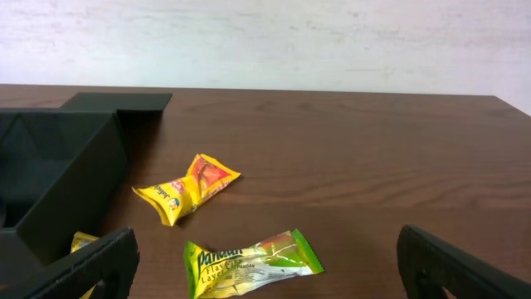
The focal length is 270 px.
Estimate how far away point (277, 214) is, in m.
0.314
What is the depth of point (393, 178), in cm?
37.1
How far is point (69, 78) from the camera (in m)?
0.612
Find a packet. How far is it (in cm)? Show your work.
Position in the image: (231, 272)
Opposite edges: (186, 271), (316, 257)
Apparent span = √((316 - 186)² + (271 - 257)²) = 131 px
Real span ≈ 11.6 cm
Distance from the camera = focal length · real span / apparent span = 270 · 11.6 / 131 = 23.9 cm
